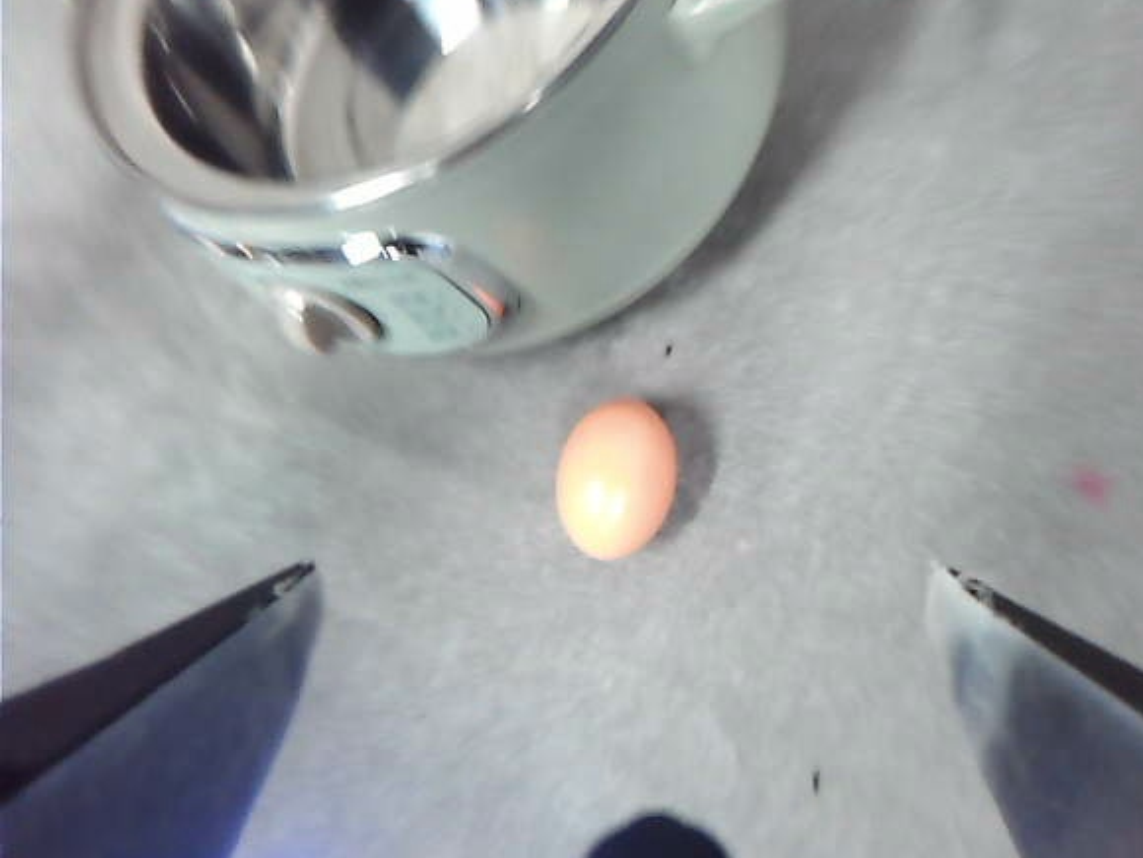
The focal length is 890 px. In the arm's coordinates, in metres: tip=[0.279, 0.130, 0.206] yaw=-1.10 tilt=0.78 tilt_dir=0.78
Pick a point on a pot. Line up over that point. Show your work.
Pot: pixel (458, 146)
Where the gripper would land: (798, 683)
Offset right in the picture ≈ -0.070 m
Offset up in the picture ≈ 0.133 m
Picture right, in the arm's axes = (cos(yaw), sin(yaw)) = (cos(-1.10), sin(-1.10)) = (0.454, -0.891)
Picture up, in the arm's axes = (-sin(yaw), cos(yaw)) = (0.891, 0.454)
Move = offset right × picture right + offset up × picture up = -0.070 × (0.454, -0.891) + 0.133 × (0.891, 0.454) = (0.087, 0.123) m
New position = tip + move = (0.279, 0.130) + (0.087, 0.123) = (0.366, 0.253) m
Length of the move = √(0.087² + 0.123²) = 0.151 m
Lined up before moving (within 0.02 m)? 0.151 ≥ 0.02, so no
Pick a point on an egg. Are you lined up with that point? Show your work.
Egg: pixel (619, 458)
Where the gripper would land: (798, 683)
Offset right in the picture ≈ -0.054 m
Offset up in the picture ≈ 0.073 m
Picture right, in the arm's axes = (cos(yaw), sin(yaw)) = (cos(-1.10), sin(-1.10)) = (0.454, -0.891)
Picture up, in the arm's axes = (-sin(yaw), cos(yaw)) = (0.891, 0.454)
Move = offset right × picture right + offset up × picture up = -0.054 × (0.454, -0.891) + 0.073 × (0.891, 0.454) = (0.041, 0.081) m
New position = tip + move = (0.279, 0.130) + (0.041, 0.081) = (0.320, 0.211) m
Length of the move = √(0.041² + 0.081²) = 0.091 m
Lined up (within 0.02 m)? 0.091 ≥ 0.02, so no
